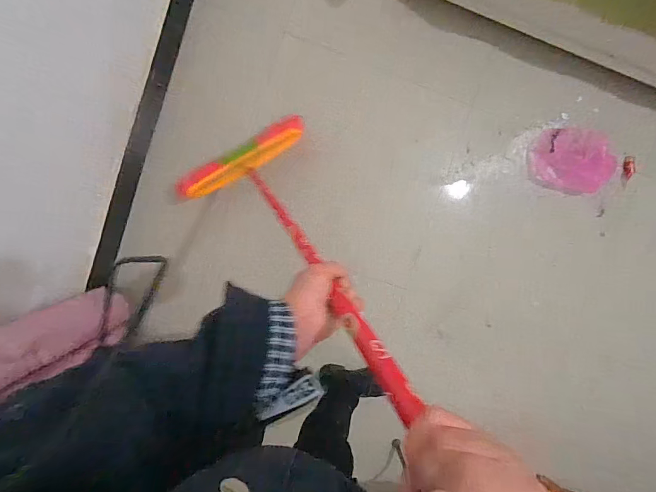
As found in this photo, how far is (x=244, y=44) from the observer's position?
3.807 ft

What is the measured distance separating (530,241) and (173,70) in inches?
47.64

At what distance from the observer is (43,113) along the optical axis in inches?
30.47

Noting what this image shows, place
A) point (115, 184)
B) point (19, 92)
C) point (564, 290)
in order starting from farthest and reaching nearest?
point (564, 290) > point (115, 184) > point (19, 92)

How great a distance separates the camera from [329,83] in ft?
4.097

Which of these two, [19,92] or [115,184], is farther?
[115,184]

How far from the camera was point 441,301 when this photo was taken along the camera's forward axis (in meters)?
1.249

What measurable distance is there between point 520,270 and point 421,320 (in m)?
0.359

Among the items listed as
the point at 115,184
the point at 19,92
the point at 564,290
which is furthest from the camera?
the point at 564,290

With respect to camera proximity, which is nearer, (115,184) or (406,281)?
(115,184)

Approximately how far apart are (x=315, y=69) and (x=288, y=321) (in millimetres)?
1060

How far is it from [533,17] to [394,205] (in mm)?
659

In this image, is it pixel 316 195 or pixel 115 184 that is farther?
pixel 316 195

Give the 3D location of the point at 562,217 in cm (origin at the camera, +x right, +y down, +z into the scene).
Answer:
(74.7, -9.1, 117.8)

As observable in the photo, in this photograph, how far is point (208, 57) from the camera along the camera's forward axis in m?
1.157

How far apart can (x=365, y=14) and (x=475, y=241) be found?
2.526ft

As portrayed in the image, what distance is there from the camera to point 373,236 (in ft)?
4.395

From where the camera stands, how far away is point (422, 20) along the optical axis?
1123 millimetres

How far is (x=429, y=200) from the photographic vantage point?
1232mm

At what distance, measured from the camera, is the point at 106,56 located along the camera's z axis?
881 millimetres

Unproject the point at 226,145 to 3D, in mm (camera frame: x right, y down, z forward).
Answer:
(-324, -324, 1259)

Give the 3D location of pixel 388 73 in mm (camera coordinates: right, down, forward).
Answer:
(200, -557, 1229)

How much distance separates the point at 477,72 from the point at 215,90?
80.7 cm
